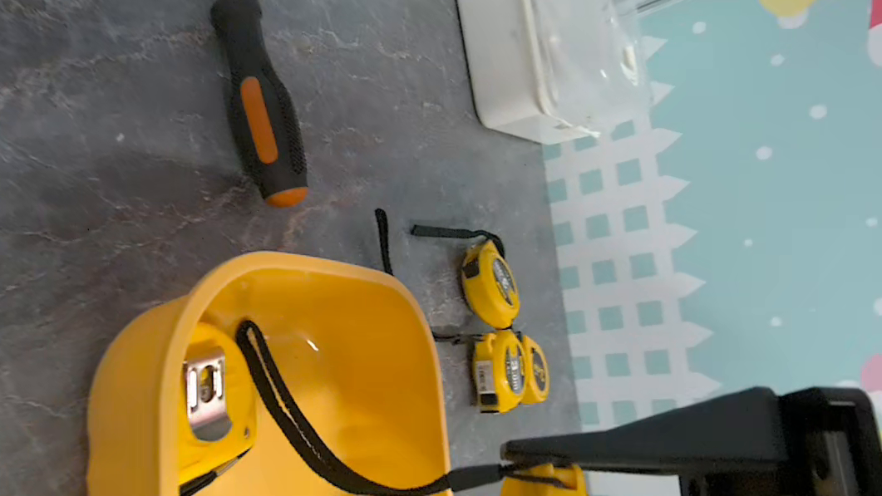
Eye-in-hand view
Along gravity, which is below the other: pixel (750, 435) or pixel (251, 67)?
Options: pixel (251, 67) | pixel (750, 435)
pixel (251, 67)
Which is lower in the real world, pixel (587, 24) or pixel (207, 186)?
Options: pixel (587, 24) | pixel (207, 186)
pixel (207, 186)
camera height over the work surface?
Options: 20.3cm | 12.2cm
20.3cm
